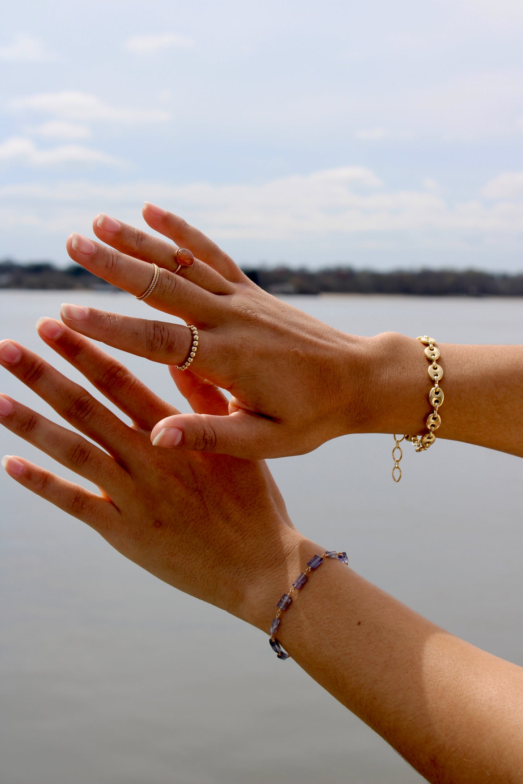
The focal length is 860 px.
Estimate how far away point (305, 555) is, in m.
0.444
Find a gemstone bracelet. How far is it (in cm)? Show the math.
Position in the image: (295, 588)
Edge pixels: (270, 647), (329, 549)
Size in the image = sqrt((329 - 270)^2 + (647 - 549)^2) = 114 px
Physical size: about 5.7 cm
Distance = focal length * physical size / size in the image = 860 * 5.7 / 114 = 43.0 cm
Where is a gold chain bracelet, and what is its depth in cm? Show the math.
Position in the image: (434, 404)
Edge pixels: (398, 481), (433, 338)
Size in the image = sqrt((433 - 398)^2 + (481 - 338)^2) = 147 px
Physical size: about 8.3 cm
Distance = focal length * physical size / size in the image = 860 * 8.3 / 147 = 48.6 cm
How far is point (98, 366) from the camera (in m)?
0.484
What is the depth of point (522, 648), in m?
0.621
